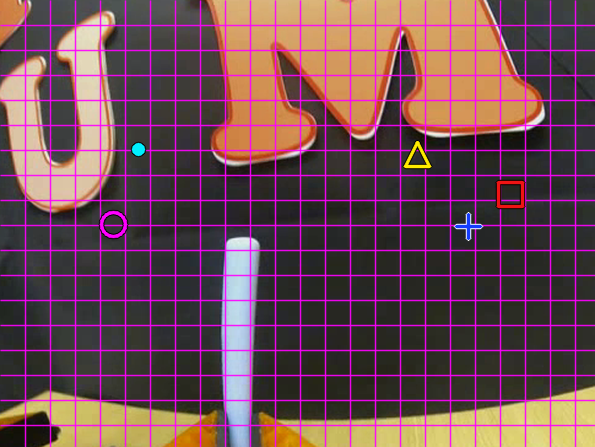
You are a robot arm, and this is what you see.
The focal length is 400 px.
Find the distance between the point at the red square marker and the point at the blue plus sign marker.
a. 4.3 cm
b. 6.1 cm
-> b
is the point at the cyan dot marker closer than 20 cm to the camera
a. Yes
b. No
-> b
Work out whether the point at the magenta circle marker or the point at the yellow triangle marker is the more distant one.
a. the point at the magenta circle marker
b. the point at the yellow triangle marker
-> a
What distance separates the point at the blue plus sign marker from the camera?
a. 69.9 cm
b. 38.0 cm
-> b
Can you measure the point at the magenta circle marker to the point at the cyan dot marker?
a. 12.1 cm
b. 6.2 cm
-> a
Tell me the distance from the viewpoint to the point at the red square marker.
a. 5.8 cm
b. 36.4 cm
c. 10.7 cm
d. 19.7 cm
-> b
